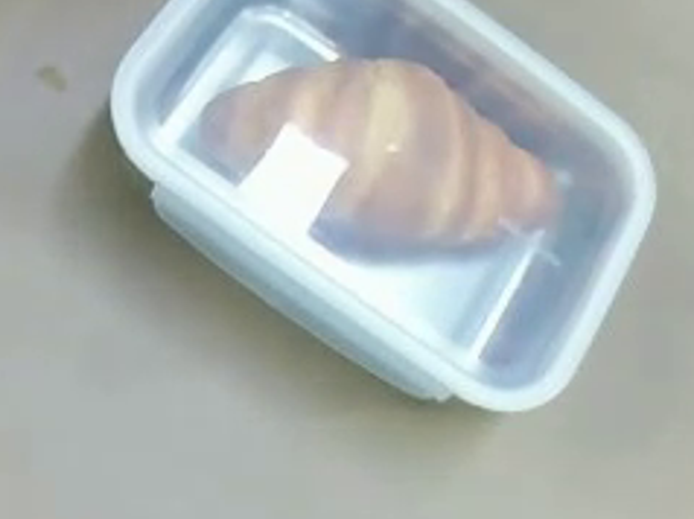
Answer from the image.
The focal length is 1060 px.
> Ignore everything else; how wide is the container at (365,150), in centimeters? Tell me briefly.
The container at (365,150) has a width of 13.6 cm.
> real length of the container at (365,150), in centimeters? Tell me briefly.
A ruler laid along the container at (365,150) would read about 19.4 cm.
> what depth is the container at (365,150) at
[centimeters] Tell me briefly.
The container at (365,150) has a depth from the camera of 38.4 cm.
